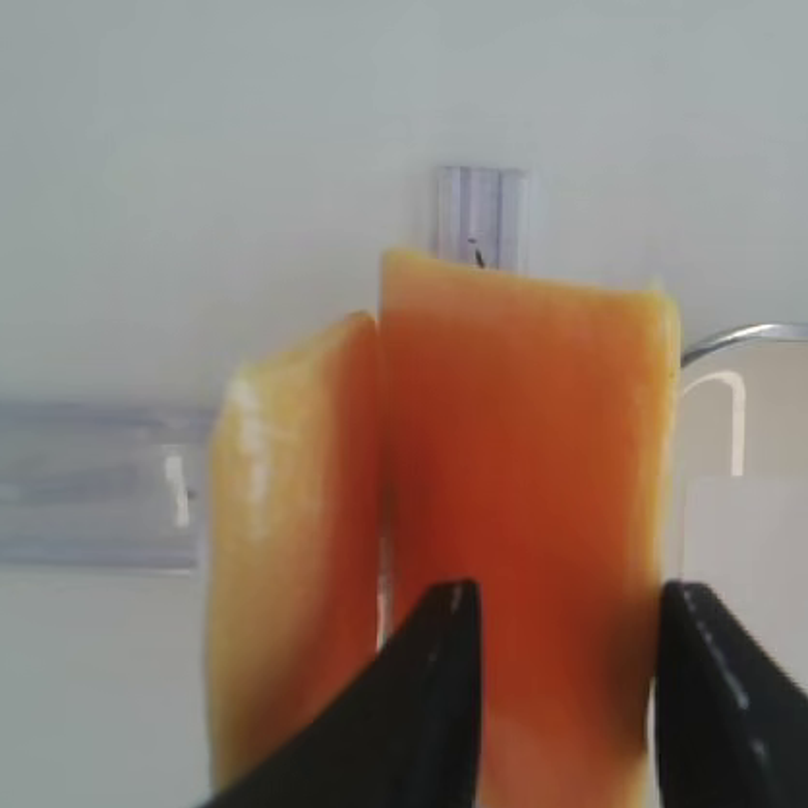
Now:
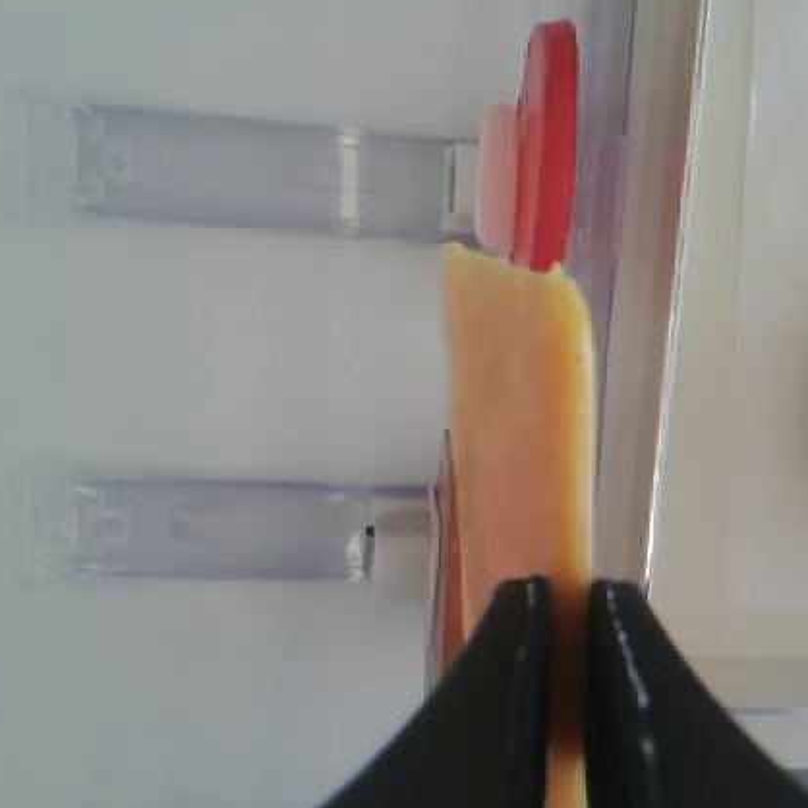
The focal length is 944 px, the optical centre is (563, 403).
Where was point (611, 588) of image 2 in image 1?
on the gripper
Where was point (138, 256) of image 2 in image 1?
out of view
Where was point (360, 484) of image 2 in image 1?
out of view
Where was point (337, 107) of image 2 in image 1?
out of view
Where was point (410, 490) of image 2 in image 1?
out of view
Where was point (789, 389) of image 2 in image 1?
out of view
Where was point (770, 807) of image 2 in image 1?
on the gripper
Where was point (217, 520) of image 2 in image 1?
out of view
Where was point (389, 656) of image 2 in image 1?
out of view
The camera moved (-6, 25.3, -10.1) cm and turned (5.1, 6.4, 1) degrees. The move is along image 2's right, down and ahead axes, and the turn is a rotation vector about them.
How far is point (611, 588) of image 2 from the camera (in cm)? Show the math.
In image 1: it moves with the camera, so can't triangulate
Depth by eye ≈ 11.3 cm
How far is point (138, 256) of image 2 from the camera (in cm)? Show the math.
In image 1: out of view, so can't triangulate
Depth by eye ≈ 29.6 cm
